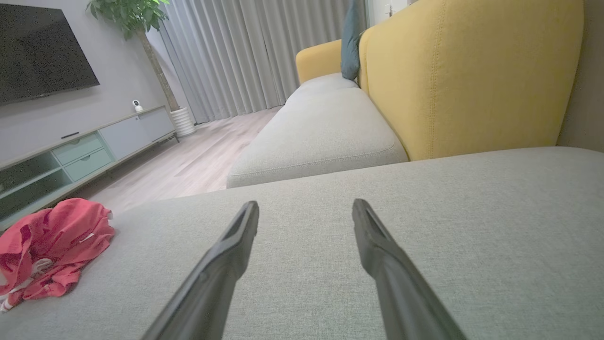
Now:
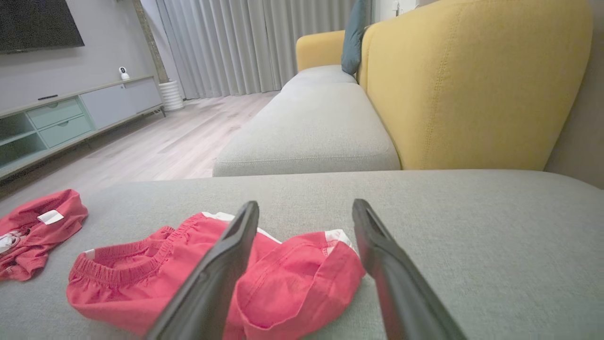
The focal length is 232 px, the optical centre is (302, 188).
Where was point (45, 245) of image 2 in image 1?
[78, 263]
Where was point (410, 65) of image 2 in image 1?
[405, 61]
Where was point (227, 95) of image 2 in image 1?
[235, 115]
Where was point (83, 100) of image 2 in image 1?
[102, 134]
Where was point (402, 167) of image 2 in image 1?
[409, 159]
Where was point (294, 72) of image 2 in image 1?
[297, 85]
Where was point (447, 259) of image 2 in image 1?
[457, 236]
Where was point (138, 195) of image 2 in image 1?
[158, 212]
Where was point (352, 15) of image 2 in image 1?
[346, 23]
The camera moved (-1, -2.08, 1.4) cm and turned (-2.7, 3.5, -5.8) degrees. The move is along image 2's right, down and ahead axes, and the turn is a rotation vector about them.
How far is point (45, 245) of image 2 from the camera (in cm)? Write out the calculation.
Same point in image 1: (78, 263)
Lens distortion: too large to triangulate
Depth by eye ≈ 35.5 cm
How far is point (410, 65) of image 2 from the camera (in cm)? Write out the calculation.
Same point in image 1: (405, 61)
Lens distortion: small
With the camera's turn undone = (405, 61) rotated by (2.7, -3.5, 5.8) degrees = (404, 61)
Shift in x = 404 - 410 = -6 px, too small to triangulate
Depth by eye ≈ 58.4 cm
